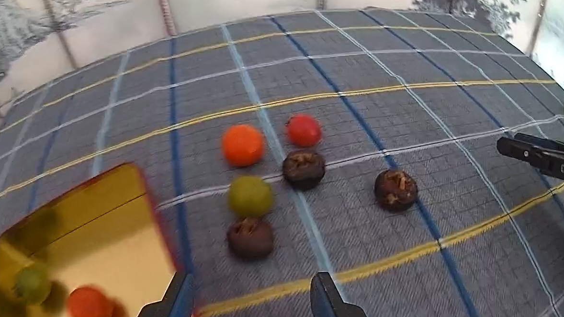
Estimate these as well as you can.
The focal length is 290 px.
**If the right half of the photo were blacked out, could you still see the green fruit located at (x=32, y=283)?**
yes

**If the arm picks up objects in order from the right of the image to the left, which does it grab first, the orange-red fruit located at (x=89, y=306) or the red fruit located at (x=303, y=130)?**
the red fruit

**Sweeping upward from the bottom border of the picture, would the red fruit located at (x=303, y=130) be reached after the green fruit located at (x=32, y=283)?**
yes

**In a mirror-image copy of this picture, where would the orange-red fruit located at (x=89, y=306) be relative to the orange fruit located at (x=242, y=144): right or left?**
right

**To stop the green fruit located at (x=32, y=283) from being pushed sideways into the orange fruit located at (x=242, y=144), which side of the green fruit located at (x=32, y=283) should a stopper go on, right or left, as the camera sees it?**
right

